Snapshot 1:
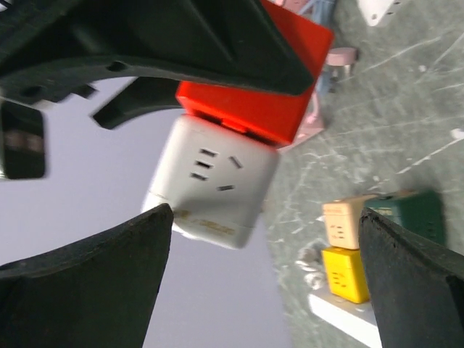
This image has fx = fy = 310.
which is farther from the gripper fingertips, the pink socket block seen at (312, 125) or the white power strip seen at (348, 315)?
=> the pink socket block
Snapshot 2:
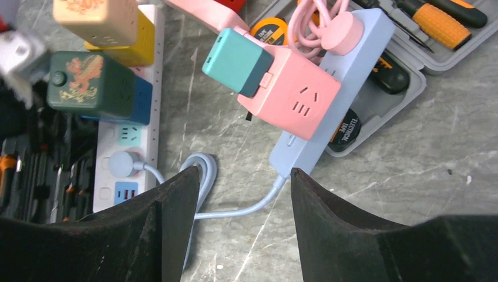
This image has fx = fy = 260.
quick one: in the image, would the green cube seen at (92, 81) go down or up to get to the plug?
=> up
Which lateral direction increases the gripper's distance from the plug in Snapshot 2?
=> right
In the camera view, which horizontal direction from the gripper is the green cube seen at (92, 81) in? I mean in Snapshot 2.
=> left
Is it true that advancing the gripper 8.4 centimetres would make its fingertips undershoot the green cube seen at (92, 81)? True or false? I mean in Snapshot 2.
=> true
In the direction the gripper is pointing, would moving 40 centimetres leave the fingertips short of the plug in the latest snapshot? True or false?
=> false
